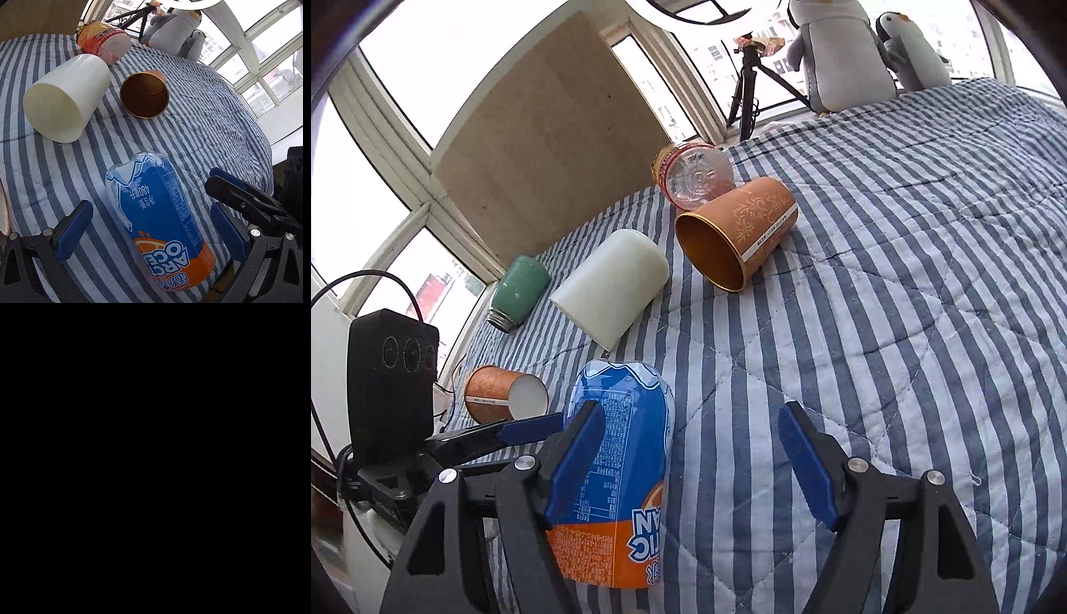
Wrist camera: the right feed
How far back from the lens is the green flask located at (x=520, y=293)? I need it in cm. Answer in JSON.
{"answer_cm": 40.3}
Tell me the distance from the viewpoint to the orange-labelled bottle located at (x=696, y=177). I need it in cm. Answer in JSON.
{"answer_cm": 28.9}
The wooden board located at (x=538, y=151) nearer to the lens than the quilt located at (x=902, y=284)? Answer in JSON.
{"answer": false}
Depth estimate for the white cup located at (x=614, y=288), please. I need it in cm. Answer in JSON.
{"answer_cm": 22.7}
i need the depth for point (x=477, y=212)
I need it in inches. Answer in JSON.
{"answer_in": 21.5}
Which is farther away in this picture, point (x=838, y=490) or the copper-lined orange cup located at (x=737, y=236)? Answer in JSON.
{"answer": "copper-lined orange cup located at (x=737, y=236)"}
